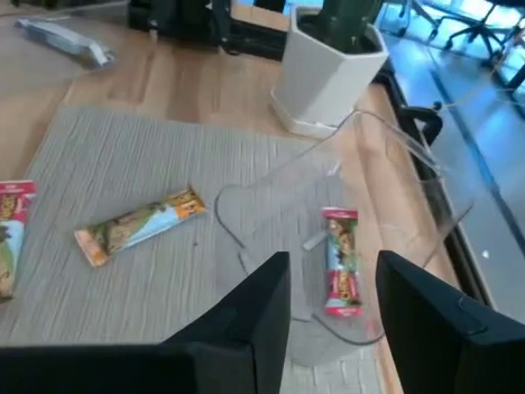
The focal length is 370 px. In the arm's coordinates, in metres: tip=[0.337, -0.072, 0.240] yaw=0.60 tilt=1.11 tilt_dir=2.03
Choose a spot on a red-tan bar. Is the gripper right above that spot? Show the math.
Red-tan bar: pixel (340, 271)
Going straight down, the gripper lands: below the picture
Offset right in the picture ≈ 0.100 m
Offset up in the picture ≈ 0.147 m
Picture right, in the arm's axes = (cos(yaw), sin(yaw)) = (cos(0.60), sin(0.60)) = (0.825, 0.565)
Picture up, in the arm's axes = (-sin(yaw), cos(yaw)) = (-0.565, 0.825)
Move = offset right · picture right + offset up · picture up = 0.100 · (0.825, 0.565) + 0.147 · (-0.565, 0.825) = (-0.001, 0.178) m
Goal = tip + move = (0.337, -0.072) + (-0.001, 0.178) = (0.336, 0.106) m
Length of the move = √((-0.001)² + 0.178²) = 0.178 m
Lined up (within 0.02 m)? 0.178 ≥ 0.02, so no
